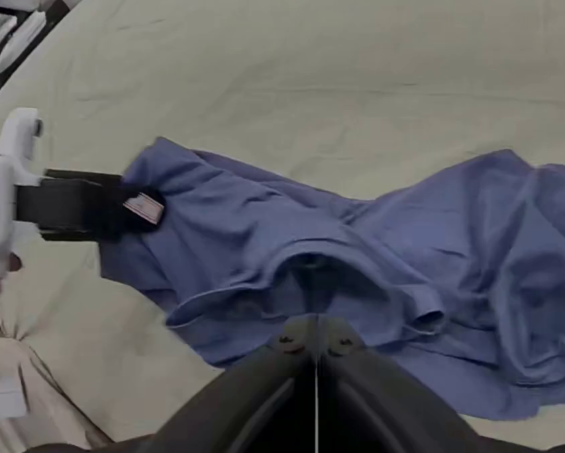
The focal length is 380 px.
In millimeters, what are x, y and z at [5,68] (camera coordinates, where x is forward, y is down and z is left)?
(1905, -916, 1821)

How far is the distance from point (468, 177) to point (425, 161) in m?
0.06

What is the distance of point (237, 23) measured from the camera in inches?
21.95

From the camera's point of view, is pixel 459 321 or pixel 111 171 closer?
pixel 459 321

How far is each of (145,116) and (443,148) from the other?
1.347 feet

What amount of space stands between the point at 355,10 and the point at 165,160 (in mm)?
350

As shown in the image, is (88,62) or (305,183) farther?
(88,62)

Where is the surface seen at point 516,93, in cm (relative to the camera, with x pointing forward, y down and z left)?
(31.7, -12.6, -23.4)

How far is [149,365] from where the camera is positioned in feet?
1.11

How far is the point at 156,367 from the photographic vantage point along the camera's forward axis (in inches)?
13.18

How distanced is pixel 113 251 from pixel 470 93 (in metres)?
0.38

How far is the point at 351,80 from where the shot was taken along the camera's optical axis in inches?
16.00

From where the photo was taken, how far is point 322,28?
47.2 centimetres

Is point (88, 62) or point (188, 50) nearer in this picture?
point (188, 50)

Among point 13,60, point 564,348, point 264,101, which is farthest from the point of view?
point 13,60

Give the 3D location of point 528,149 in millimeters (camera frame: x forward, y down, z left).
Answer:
(289, -62, -219)

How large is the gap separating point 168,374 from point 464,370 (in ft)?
0.81

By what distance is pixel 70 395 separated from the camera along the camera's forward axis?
0.35 meters

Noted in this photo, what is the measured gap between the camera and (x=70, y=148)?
0.57m

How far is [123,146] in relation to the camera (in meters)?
0.51

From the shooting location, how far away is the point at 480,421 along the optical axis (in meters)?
0.22

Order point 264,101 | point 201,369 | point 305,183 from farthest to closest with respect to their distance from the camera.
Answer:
1. point 264,101
2. point 305,183
3. point 201,369

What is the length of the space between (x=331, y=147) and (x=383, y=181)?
7.0cm
